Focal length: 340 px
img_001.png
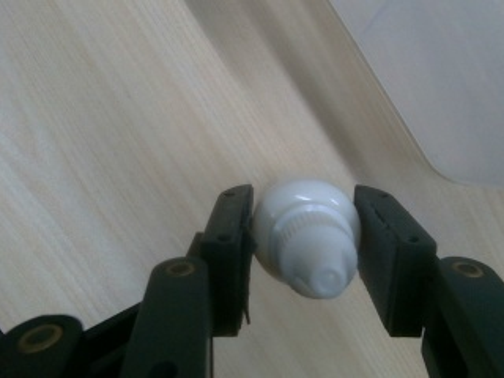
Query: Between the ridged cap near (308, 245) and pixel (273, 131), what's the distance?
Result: Close to 0.096 metres.
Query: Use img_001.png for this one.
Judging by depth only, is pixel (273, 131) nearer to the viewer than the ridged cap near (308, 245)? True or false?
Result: False
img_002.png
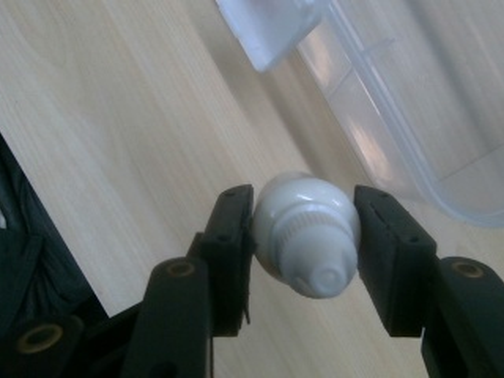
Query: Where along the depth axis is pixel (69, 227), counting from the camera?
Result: About 0.257 metres.
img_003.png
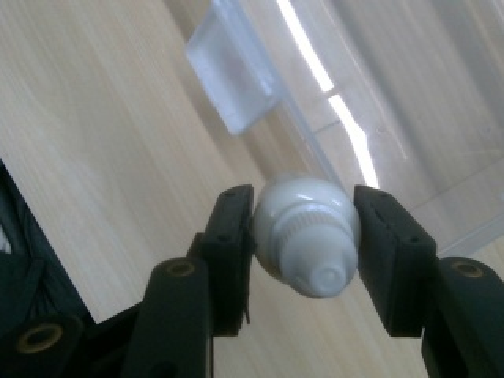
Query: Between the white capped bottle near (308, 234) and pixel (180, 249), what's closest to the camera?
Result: Pretty sure it's the white capped bottle near (308, 234).
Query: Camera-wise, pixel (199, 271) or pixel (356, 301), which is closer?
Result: Pixel (199, 271), it seems.
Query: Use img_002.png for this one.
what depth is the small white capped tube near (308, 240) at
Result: The depth is 0.075 metres.
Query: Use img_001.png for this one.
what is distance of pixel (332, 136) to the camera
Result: 0.163 metres from the camera.
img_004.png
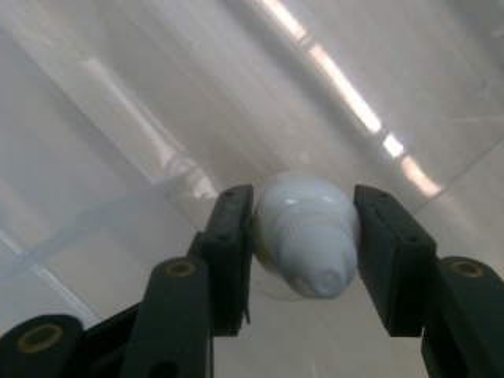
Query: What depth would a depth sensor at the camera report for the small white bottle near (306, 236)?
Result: Roughly 0.076 metres.
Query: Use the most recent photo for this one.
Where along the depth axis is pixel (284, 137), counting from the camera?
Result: About 0.164 metres from the camera.
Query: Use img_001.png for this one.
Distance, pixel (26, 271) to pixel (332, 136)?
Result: That's roughly 0.161 metres.
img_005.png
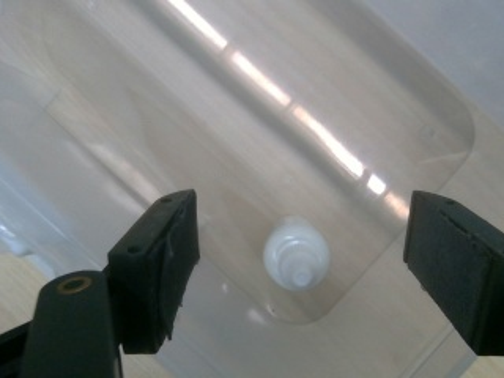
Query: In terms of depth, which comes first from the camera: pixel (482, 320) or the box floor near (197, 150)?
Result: Pixel (482, 320), I think.
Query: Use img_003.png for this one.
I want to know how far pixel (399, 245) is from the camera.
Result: It's 0.071 metres away.
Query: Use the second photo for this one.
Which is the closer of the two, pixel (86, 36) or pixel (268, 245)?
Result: Pixel (268, 245) sits closer.
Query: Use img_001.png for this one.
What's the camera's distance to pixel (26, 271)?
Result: Approximately 0.169 metres.
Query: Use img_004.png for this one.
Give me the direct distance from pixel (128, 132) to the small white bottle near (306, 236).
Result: I get 0.125 metres.
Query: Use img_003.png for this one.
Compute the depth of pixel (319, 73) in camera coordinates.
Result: It's 0.279 metres away.
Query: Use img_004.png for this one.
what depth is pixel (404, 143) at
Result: 0.160 metres from the camera.
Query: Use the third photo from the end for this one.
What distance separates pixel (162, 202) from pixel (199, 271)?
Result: Approximately 0.228 metres.
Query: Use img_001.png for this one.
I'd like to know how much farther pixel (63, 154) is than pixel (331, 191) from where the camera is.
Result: Just about 0.074 metres.
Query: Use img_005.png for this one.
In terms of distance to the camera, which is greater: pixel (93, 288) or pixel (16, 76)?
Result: Pixel (16, 76), by depth.
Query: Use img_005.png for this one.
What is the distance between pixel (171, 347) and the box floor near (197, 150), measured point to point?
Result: My estimate is 0.123 metres.
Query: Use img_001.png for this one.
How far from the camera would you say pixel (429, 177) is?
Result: Roughly 0.164 metres.
